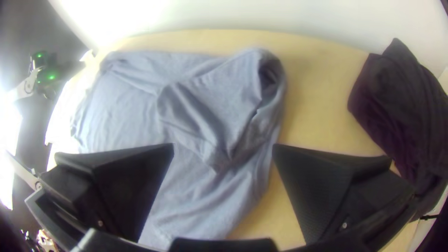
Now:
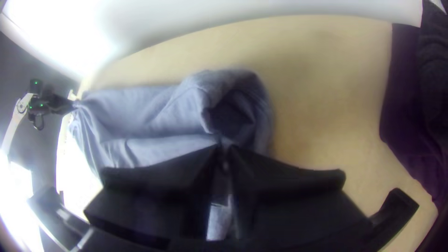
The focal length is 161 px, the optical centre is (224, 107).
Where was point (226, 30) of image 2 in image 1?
[262, 34]
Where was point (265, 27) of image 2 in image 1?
[288, 39]
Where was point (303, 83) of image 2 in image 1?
[305, 72]
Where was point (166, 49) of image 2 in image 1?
[214, 34]
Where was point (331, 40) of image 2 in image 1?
[325, 55]
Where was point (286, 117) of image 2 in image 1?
[294, 87]
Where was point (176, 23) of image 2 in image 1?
[216, 19]
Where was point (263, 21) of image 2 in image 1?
[287, 35]
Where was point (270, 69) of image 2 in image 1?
[288, 62]
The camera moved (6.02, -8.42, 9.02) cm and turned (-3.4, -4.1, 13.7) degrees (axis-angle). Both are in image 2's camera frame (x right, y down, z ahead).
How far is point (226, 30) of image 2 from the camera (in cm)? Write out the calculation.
Match in image 1: (262, 34)
Lens distortion: too large to triangulate
Depth: about 21.3 cm
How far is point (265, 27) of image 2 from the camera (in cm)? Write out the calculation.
Match in image 1: (288, 39)
Lens distortion: too large to triangulate
Depth: about 18.7 cm
